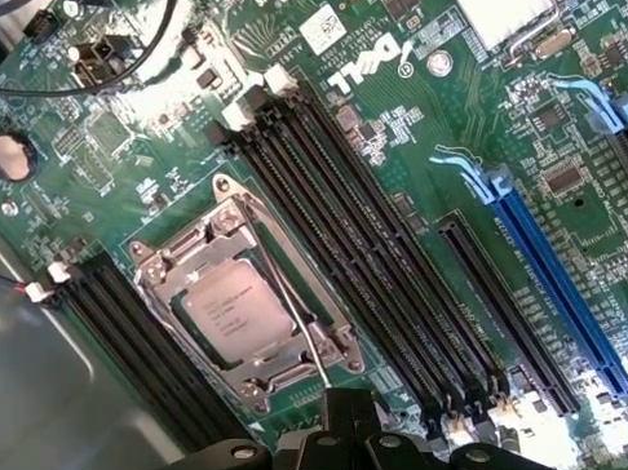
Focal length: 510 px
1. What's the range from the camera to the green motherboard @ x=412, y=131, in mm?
The camera is 183 millimeters from the green motherboard @ x=412, y=131.
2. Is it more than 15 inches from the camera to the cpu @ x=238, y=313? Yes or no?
no
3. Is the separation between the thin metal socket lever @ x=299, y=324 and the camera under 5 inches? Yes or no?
no
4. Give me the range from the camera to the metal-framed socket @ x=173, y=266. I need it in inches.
Depth: 8.8 inches.
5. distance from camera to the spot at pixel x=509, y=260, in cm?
18.9 centimeters.
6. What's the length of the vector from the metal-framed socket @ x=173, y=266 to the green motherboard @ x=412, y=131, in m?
approx 0.117 meters
